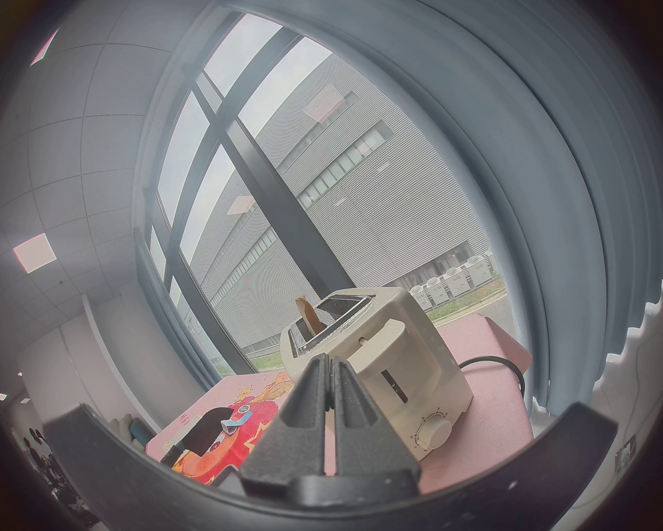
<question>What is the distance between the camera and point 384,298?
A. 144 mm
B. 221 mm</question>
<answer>A</answer>
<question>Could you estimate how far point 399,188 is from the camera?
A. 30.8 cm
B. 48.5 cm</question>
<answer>B</answer>
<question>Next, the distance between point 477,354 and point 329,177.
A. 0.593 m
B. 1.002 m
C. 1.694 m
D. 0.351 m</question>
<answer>A</answer>
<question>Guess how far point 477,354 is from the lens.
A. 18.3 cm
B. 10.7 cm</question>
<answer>A</answer>
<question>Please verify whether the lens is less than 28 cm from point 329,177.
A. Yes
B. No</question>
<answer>B</answer>
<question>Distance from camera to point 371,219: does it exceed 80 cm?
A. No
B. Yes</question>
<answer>A</answer>
